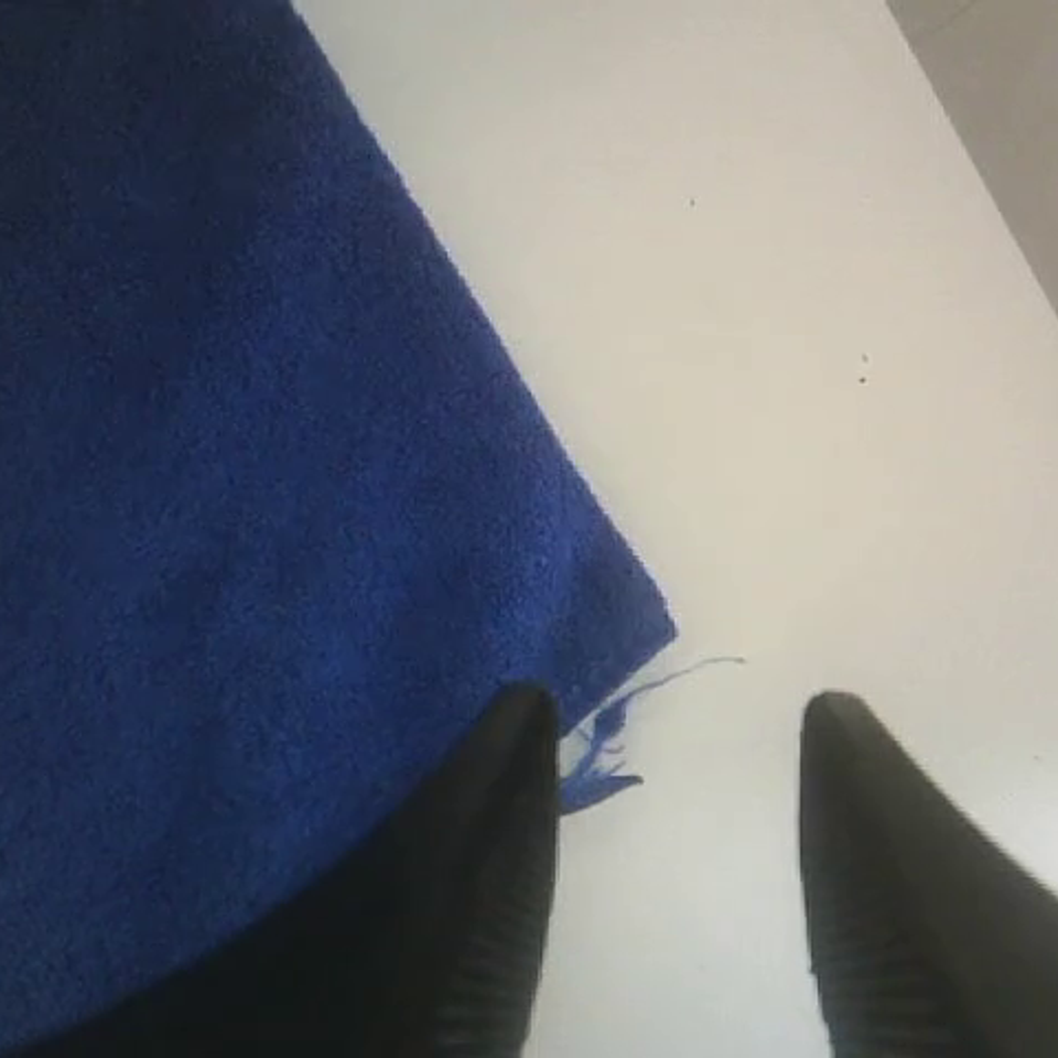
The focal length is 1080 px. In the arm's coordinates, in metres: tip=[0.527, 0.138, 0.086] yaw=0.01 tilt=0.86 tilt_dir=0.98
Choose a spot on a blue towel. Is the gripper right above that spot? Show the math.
Blue towel: at (287, 516)
Where the gripper would land: (401, 796)
Gap right in the picture: about -0.025 m
Gap up in the picture: about 0.043 m
Picture right, in the arm's axes = (cos(yaw), sin(yaw)) = (cos(0.01), sin(0.01)) = (1.000, 0.010)
Picture up, in the arm's axes = (-sin(yaw), cos(yaw)) = (-0.010, 1.000)
Move = gap right * picture right + gap up * picture up = -0.025 * (1.000, 0.010) + 0.043 * (-0.010, 1.000) = (-0.025, 0.043) m
New position = tip + move = (0.527, 0.138) + (-0.025, 0.043) = (0.502, 0.181) m
Distance to move = sqrt((-0.025)^2 + 0.043^2) = 0.050 m
Lined up (within 0.02 m)? 0.050 >= 0.02, so no
